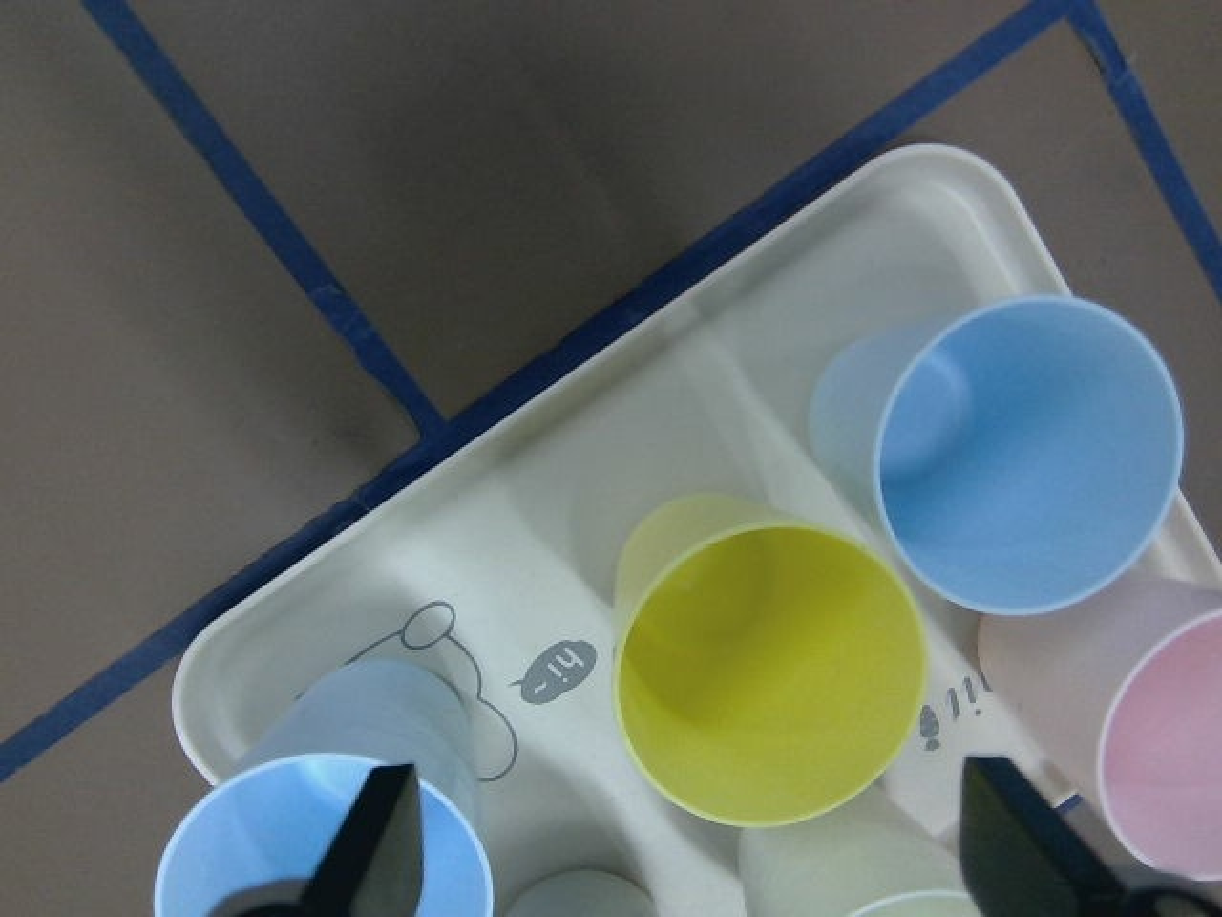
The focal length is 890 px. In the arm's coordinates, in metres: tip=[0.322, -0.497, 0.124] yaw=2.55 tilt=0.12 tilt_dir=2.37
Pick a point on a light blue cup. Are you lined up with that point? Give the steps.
Light blue cup: pixel (1007, 434)
Where the gripper would land: (613, 590)
Offset right in the picture ≈ 0.114 m
Offset up in the picture ≈ 0.049 m
Picture right, in the arm's axes = (cos(yaw), sin(yaw)) = (cos(2.55), sin(2.55)) = (-0.830, 0.558)
Picture up, in the arm's axes = (-sin(yaw), cos(yaw)) = (-0.558, -0.830)
Move = offset right * picture right + offset up * picture up = 0.114 * (-0.830, 0.558) + 0.049 * (-0.558, -0.830) = (-0.122, 0.023) m
Goal = tip + move = (0.322, -0.497) + (-0.122, 0.023) = (0.200, -0.474) m
Length of the move = sqrt((-0.122)^2 + 0.023^2) = 0.124 m
Lined up (within 0.02 m)? 0.124 >= 0.02, so no
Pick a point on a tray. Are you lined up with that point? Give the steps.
Tray: pixel (472, 577)
Where the gripper would land: (613, 590)
Offset right in the picture ≈ -0.044 m
Offset up in the picture ≈ 0.006 m
Picture right, in the arm's axes = (cos(yaw), sin(yaw)) = (cos(2.55), sin(2.55)) = (-0.830, 0.558)
Picture up, in the arm's axes = (-sin(yaw), cos(yaw)) = (-0.558, -0.830)
Move = offset right * picture right + offset up * picture up = -0.044 * (-0.830, 0.558) + 0.006 * (-0.558, -0.830) = (0.033, -0.030) m
Goal = tip + move = (0.322, -0.497) + (0.033, -0.030) = (0.355, -0.527) m
Length of the move = sqrt(0.033^2 + (-0.030)^2) = 0.045 m
Lined up (within 0.02 m)? 0.045 >= 0.02, so no
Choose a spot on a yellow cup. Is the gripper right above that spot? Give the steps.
Yellow cup: pixel (770, 654)
Where the gripper would land: (613, 590)
Offset right in the picture ≈ 0.044 m
Offset up in the picture ≈ -0.016 m
Picture right, in the arm's axes = (cos(yaw), sin(yaw)) = (cos(2.55), sin(2.55)) = (-0.830, 0.558)
Picture up, in the arm's axes = (-sin(yaw), cos(yaw)) = (-0.558, -0.830)
Move = offset right * picture right + offset up * picture up = 0.044 * (-0.830, 0.558) + (-0.016) * (-0.558, -0.830) = (-0.028, 0.038) m
Goal = tip + move = (0.322, -0.497) + (-0.028, 0.038) = (0.294, -0.459) m
Length of the move = sqrt((-0.028)^2 + 0.038^2) = 0.047 m
Lined up (within 0.02 m)? 0.047 >= 0.02, so no
